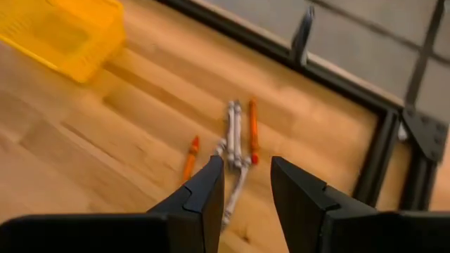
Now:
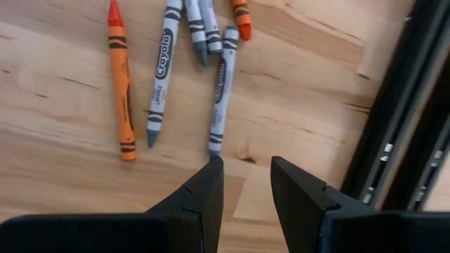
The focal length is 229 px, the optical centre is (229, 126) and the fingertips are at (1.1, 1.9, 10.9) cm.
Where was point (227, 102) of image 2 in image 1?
[238, 194]
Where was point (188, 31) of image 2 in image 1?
[226, 153]
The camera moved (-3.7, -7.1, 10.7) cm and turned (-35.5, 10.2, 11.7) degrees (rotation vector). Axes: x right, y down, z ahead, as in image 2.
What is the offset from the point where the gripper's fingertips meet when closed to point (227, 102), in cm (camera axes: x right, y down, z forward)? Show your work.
Same point in image 1: (238, 194)
Lens distortion: small
Without the rotation = (238, 194) rotated by (35.5, -10.2, -11.7) degrees = (195, 49)
Disparity in y = 49 - 102 = -53 px
Pixels from centre = 49 - 126 = -77 px
Depth = (focal length × move down - pixels from centre × move ahead) / disparity = (229 × (-7.1) - (-77) × 10.7) / (-53) = (-1625.9 - (-823.9)) / (-53) = -802 / (-53) = 15.1 cm
Right of the camera = (x - centre x) × depth / focal length = (227 - 229) × 15.1 / 229 = -0.1 cm
Down from the camera = (y - centre y) × depth / focal length = (102 - 126) × 15.1 / 229 = -1.6 cm
Offset = (right, down, depth) - fingertips = (-0.1, -1.6, 15.1) - (1.1, 1.9, 10.9) = (-1.2, -3.5, 4.2) cm
Between the fingers? no
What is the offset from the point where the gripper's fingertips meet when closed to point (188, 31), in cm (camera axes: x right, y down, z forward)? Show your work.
Same point in image 1: (226, 153)
Lens distortion: small
Without the rotation = (226, 153) rotated by (35.5, -10.2, -11.7) degrees = (170, 5)
Disparity in y = 5 - 31 = -26 px
Pixels from centre = 5 - 126 = -121 px
Depth = (focal length × move down - pixels from centre × move ahead) / disparity = (229 × (-7.1) - (-121) × 10.7) / (-26) = (-1625.9 - (-1294.7)) / (-26) = -331.2 / (-26) = 12.7 cm
Right of the camera = (x - centre x) × depth / focal length = (188 - 229) × 12.7 / 229 = -2.3 cm
Down from the camera = (y - centre y) × depth / focal length = (31 - 126) × 12.7 / 229 = -5.3 cm
Offset = (right, down, depth) - fingertips = (-2.3, -5.3, 12.7) - (1.1, 1.9, 10.9) = (-3.4, -7.2, 1.8) cm
Between the fingers? no
